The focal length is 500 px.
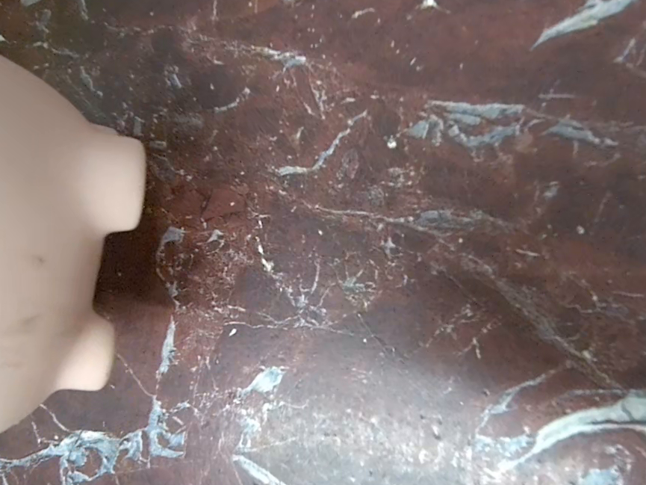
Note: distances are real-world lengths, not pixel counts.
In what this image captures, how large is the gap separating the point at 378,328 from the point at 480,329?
3.4cm

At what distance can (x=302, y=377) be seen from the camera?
18.2 cm

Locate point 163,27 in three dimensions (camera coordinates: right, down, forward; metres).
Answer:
(-0.061, -0.076, 0.197)

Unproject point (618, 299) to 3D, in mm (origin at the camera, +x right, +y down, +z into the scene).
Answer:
(87, 16, 146)

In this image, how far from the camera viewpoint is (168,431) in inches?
8.01

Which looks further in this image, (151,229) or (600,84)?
(151,229)

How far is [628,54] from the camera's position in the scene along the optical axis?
14.4cm

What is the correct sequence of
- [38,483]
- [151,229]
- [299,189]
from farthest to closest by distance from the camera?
[38,483]
[151,229]
[299,189]

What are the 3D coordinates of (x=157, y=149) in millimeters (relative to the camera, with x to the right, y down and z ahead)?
(-64, -33, 200)

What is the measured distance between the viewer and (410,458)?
0.17 meters

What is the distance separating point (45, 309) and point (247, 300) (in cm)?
7.3

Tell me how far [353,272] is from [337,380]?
36mm

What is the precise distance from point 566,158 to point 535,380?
63 mm

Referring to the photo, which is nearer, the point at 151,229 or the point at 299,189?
the point at 299,189

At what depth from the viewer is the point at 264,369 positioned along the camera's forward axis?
187 mm

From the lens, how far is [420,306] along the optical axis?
166 mm

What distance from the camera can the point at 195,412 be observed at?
19.9 cm

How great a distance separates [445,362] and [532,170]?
2.47 inches

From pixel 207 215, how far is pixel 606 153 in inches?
5.34

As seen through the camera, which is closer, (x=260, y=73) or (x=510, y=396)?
(x=510, y=396)

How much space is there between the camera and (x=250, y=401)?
0.19 m

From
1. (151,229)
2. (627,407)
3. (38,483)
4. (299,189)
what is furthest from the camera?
(38,483)

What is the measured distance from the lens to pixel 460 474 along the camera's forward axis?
0.536 feet
